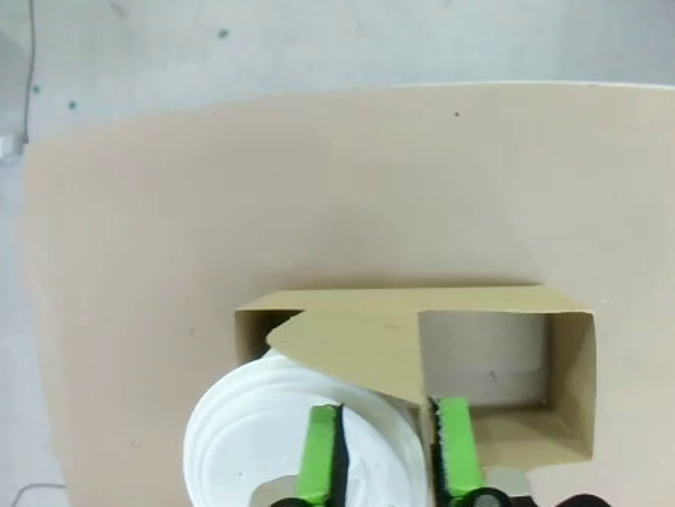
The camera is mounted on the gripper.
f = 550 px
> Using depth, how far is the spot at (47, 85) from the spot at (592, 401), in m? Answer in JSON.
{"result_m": 1.500}
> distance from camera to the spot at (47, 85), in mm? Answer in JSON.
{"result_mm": 1309}
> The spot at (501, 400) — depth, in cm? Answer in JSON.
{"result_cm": 34.8}
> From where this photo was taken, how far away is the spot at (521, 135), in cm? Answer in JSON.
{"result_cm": 34.4}
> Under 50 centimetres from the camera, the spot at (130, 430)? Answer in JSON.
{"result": true}
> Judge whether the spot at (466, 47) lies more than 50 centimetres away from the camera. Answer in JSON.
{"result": true}
